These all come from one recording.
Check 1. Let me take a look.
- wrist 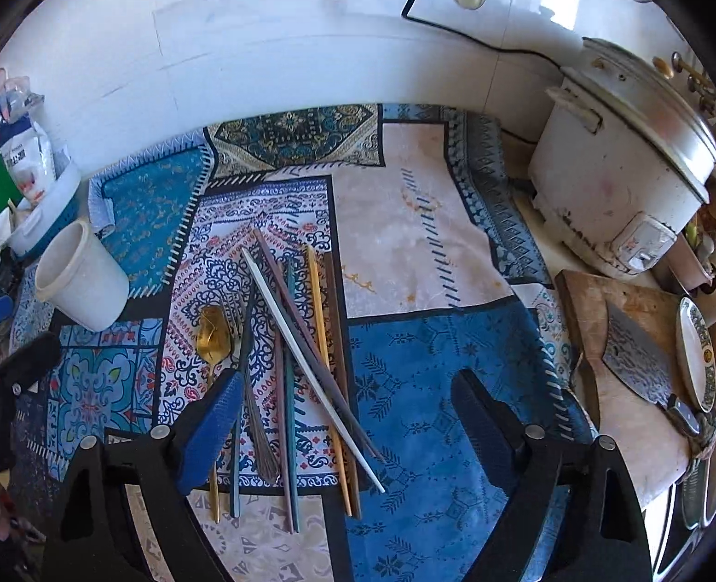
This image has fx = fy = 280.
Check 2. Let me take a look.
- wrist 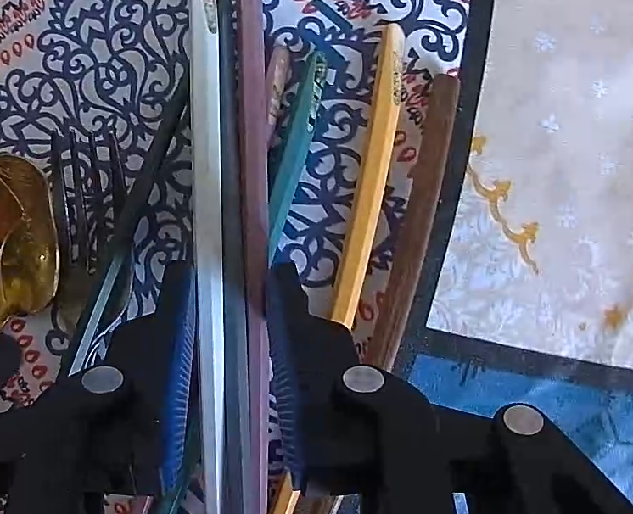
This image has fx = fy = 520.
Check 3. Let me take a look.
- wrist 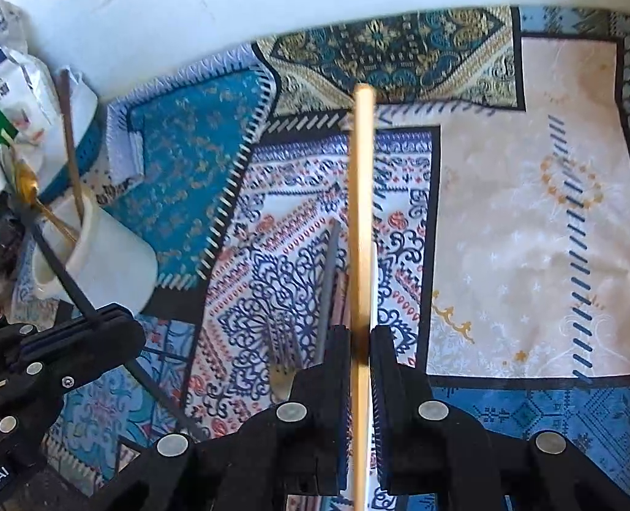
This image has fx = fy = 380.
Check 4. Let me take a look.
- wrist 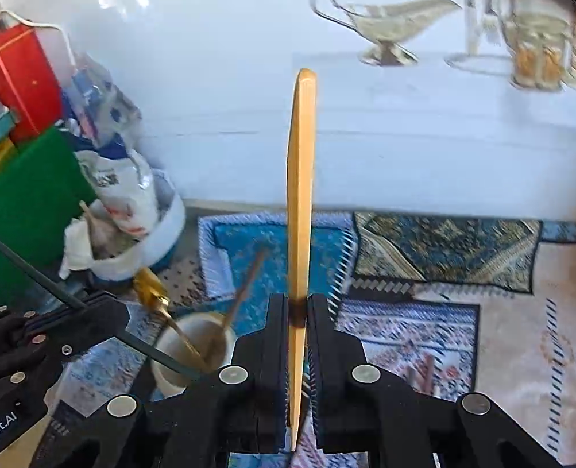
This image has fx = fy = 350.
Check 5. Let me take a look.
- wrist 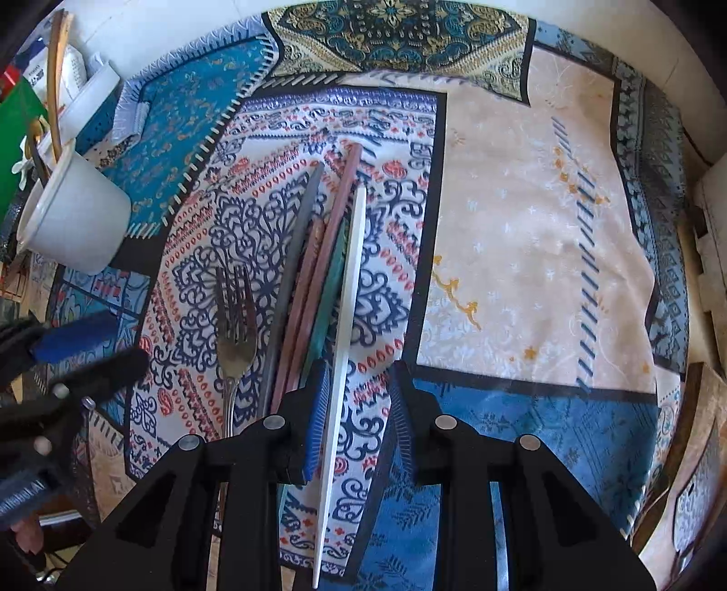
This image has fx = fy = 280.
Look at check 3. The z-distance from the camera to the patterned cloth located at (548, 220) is 21.9cm.
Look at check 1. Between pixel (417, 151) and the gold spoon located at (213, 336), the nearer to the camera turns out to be the gold spoon located at (213, 336).
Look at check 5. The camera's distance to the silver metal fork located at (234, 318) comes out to 14.2cm.
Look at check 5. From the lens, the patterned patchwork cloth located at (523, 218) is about 13.3cm away.
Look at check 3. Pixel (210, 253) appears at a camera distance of 31.3cm.
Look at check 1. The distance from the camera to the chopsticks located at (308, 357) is 20.9cm.
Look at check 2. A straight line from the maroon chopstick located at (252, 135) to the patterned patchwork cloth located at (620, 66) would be 11.8cm long.
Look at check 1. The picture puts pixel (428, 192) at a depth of 33.2cm.
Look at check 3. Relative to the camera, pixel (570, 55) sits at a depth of 22.9cm.
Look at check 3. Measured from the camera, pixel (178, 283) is 31.3cm away.
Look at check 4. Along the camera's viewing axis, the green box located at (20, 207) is 43.4cm out.
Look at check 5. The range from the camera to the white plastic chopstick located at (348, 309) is 13.3cm.
